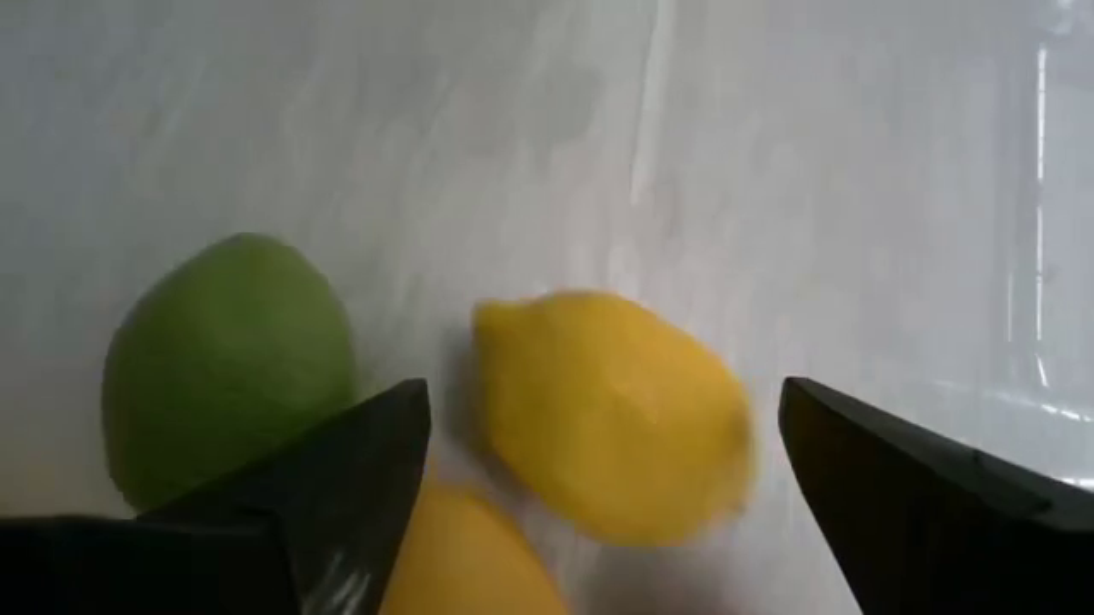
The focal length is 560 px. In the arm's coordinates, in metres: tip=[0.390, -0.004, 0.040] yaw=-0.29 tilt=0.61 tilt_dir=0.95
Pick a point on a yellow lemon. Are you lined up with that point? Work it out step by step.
Yellow lemon: pixel (607, 419)
Where the gripper would land if lowered straight down: (601, 404)
Error right in the image ~ 0.001 m
Error up in the image ~ -0.003 m
Image right, in the arm's axes = (cos(yaw), sin(yaw)) = (cos(-0.29), sin(-0.29)) = (0.958, -0.286)
Image up, in the arm's axes = (-sin(yaw), cos(yaw)) = (0.286, 0.958)
Move = error right * image right + error up * image up = 0.001 * (0.958, -0.286) + (-0.003) * (0.286, 0.958) = (0.000, -0.003) m
Goal = tip + move = (0.390, -0.004) + (0.000, -0.003) = (0.390, -0.007) m
Distance to move = sqrt(0.000**2 + (-0.003)**2) = 0.003 m
Lined up (within 0.02 m)? 0.003 < 0.02, so yes
